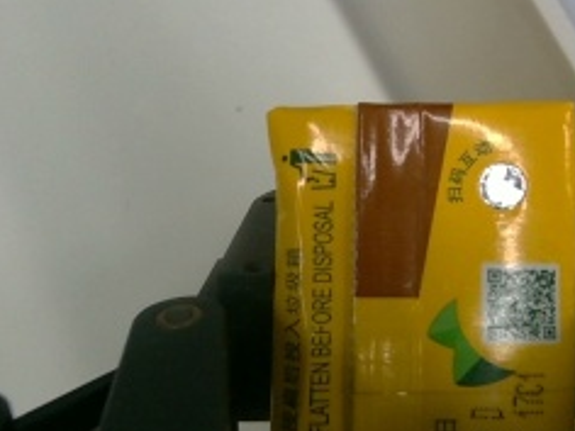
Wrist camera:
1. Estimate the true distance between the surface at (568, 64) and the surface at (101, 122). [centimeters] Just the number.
16.3
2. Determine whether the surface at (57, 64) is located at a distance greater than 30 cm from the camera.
Nope.
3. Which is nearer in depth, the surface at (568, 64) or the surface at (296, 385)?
surface at (296, 385)
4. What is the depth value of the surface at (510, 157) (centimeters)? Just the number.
7.0
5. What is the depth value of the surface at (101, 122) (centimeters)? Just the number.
19.1
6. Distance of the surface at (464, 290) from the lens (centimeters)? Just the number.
7.1
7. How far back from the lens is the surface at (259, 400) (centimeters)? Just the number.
8.1
